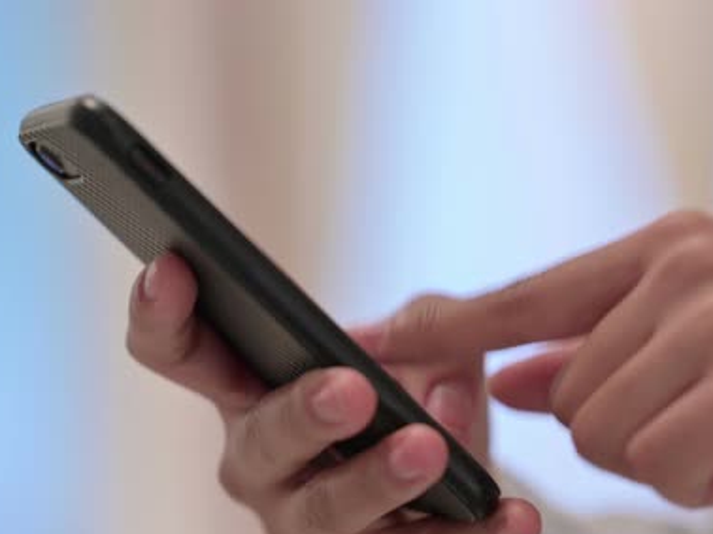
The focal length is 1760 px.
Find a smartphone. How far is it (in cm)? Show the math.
Position in the image: (231, 278)
Edge pixels: (42, 108), (491, 512)
Apparent size = √((491 - 42)² + (512 - 108)²) = 604 px
True size ≈ 14.0 cm
Distance from the camera = focal length · true size / apparent size = 1760 · 14.0 / 604 = 40.8 cm
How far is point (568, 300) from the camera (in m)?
0.454
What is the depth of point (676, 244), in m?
0.434
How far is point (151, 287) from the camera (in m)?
0.431
